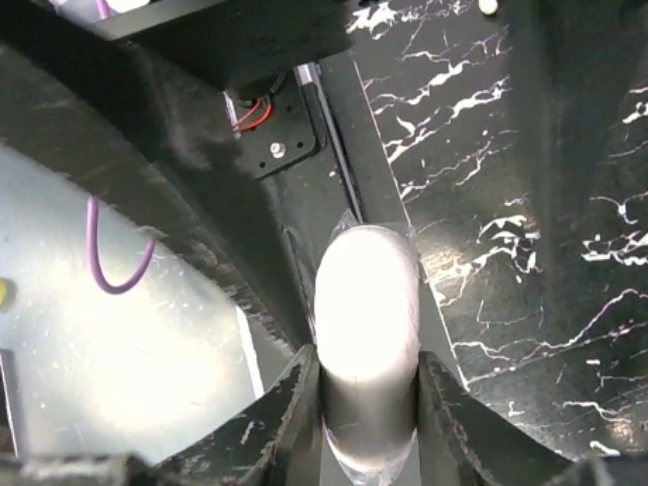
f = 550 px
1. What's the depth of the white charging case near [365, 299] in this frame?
11.8 cm.
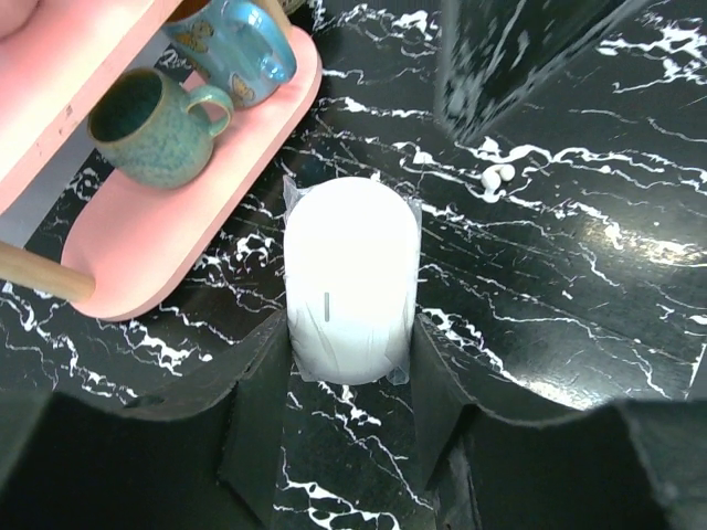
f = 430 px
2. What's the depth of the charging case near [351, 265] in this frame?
11.7 cm.
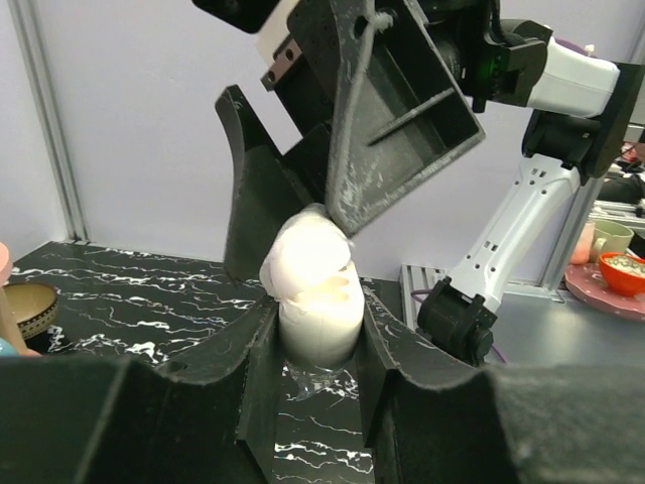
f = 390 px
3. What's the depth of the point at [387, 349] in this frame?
8.9 cm.
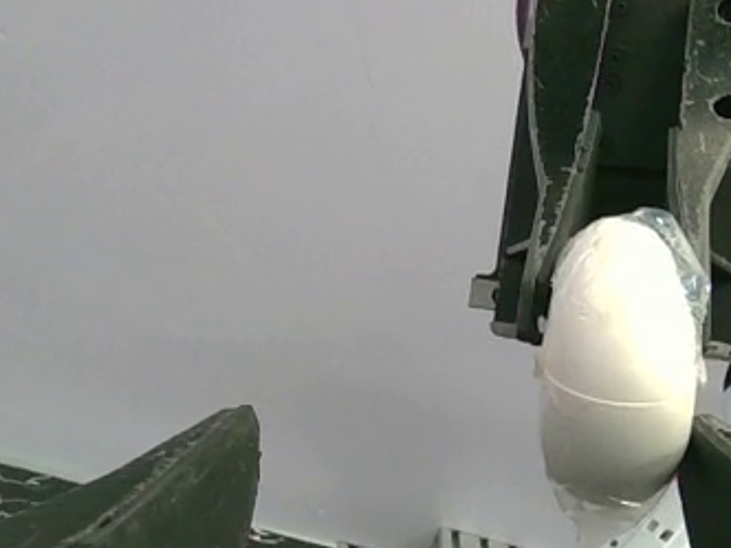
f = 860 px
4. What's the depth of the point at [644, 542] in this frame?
50.0 cm.
